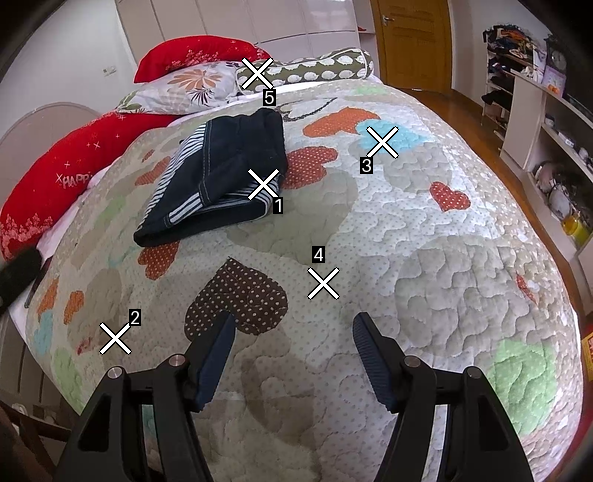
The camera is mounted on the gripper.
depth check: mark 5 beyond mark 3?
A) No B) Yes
B) Yes
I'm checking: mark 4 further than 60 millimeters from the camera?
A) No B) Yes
B) Yes
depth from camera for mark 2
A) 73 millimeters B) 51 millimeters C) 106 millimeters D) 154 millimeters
D) 154 millimeters
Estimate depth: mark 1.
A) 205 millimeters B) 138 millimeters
A) 205 millimeters
